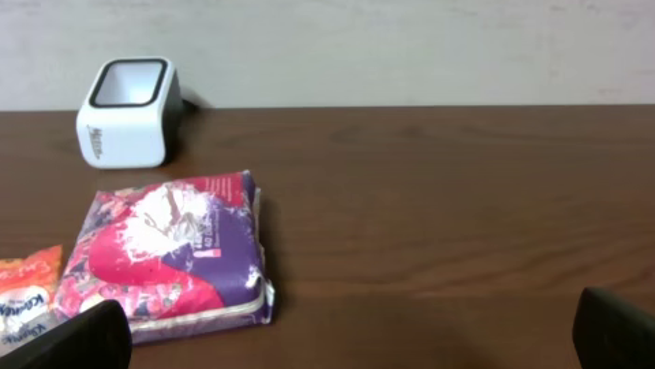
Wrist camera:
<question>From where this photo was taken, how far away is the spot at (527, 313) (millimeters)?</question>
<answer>304 mm</answer>
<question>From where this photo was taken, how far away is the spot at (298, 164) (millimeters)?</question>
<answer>487 mm</answer>
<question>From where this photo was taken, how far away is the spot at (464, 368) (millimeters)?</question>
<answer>271 mm</answer>
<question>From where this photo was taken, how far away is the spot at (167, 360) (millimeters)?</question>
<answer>284 mm</answer>
